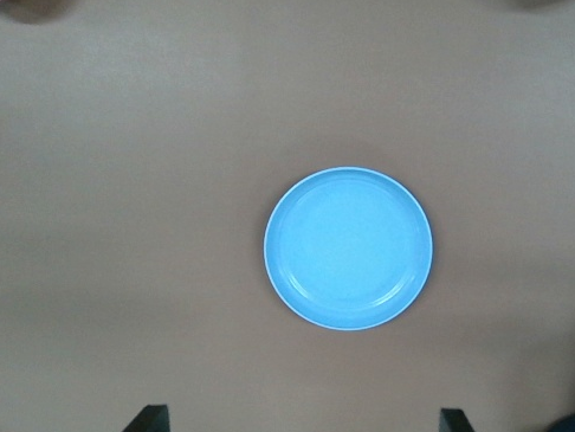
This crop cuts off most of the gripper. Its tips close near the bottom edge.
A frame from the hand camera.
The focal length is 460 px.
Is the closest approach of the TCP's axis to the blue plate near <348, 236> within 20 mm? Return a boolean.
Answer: False
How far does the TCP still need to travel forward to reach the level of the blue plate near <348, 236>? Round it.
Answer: Approx. 16 in
